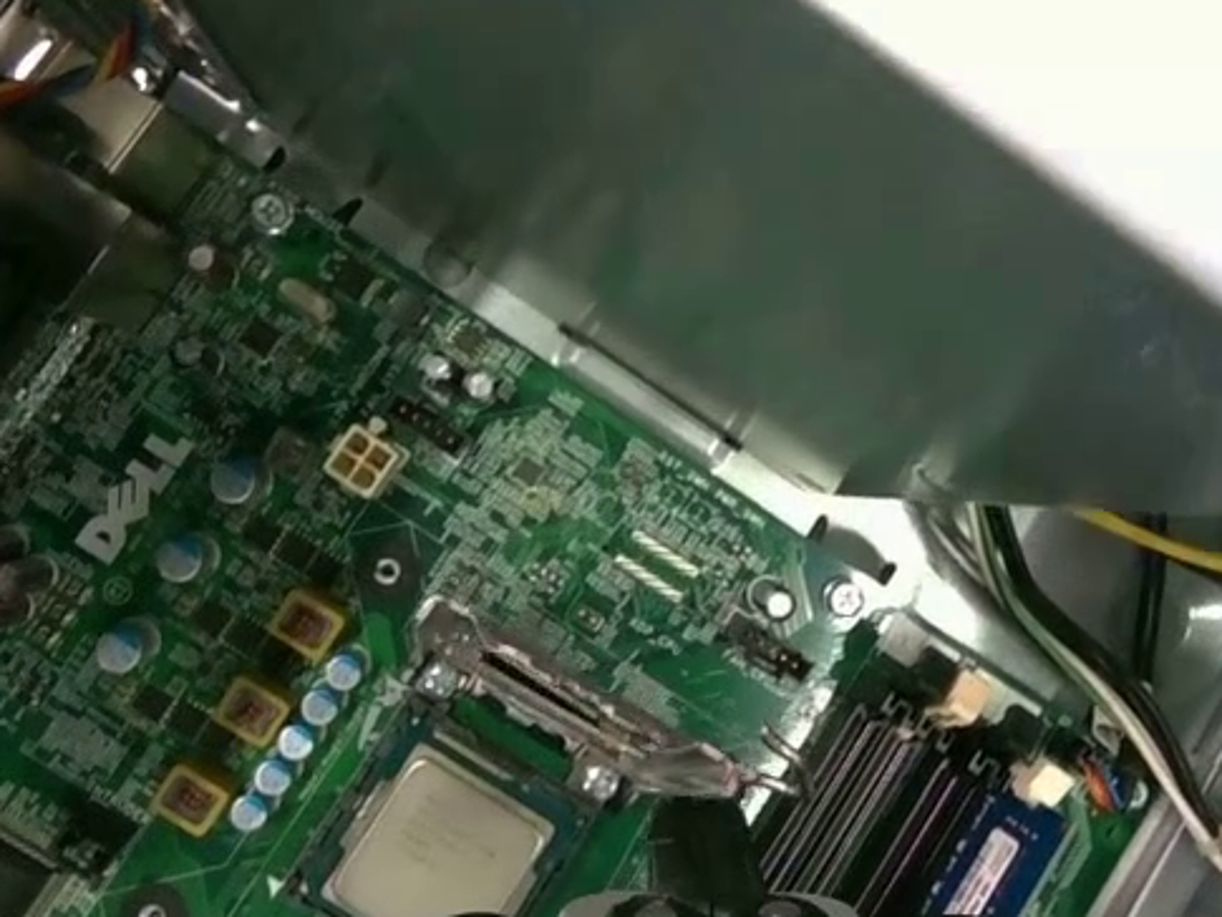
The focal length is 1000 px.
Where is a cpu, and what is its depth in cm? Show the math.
Pixel: (437, 840)
Opposite edges: (369, 818), (518, 911)
Apparent size = √((518 - 369)² + (911 - 818)²) = 176 px
Physical size ≈ 3.3 cm
Depth = focal length · physical size / apparent size = 1000 · 3.3 / 176 = 18.8 cm
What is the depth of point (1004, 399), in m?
0.091
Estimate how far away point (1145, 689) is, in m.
0.202
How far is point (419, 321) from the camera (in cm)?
19.0
